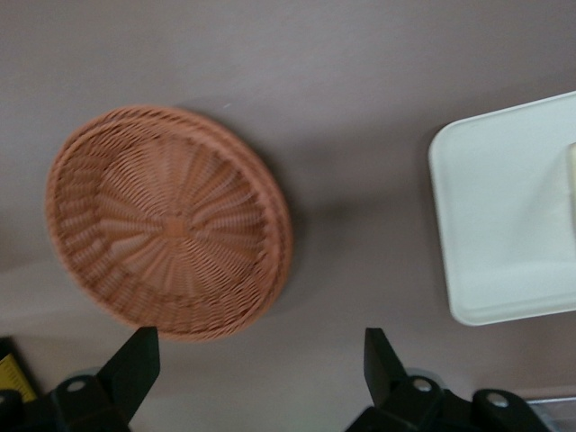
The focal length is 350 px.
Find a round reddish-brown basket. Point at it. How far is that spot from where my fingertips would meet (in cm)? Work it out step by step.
Where the fingertips would meet: pixel (264, 332), depth ≈ 16.3 cm
Round reddish-brown basket: pixel (166, 215), depth ≈ 43.5 cm
Ahead = object depth − fingertip depth = 43.5 − 16.3 = 27.2 cm
Right of the fingertips ≈ -14.2 cm
Down from the fingertips ≈ -5.9 cm
Straight-line distance = √(ahead² + right² + down²) = √(27.2² + (-14.2)² + (-5.9)²) = 31.2 cm
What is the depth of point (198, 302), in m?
0.473
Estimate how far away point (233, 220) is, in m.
0.429
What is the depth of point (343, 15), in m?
0.350
